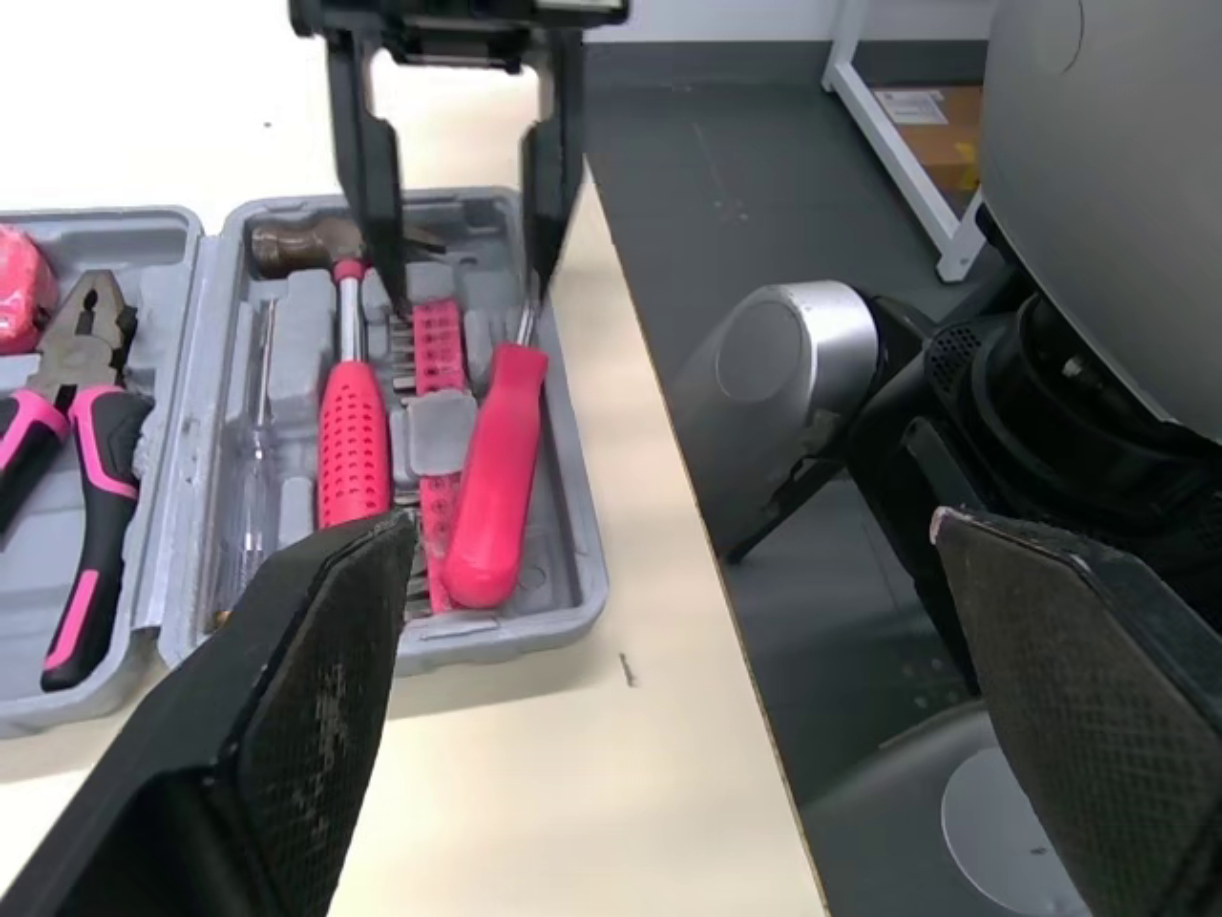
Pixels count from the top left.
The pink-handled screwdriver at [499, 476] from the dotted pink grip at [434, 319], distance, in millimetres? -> They're about 81 mm apart.
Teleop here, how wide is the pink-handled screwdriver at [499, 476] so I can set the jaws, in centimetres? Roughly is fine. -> roughly 2 cm
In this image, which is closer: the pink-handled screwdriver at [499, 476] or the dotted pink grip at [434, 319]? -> The pink-handled screwdriver is closer.
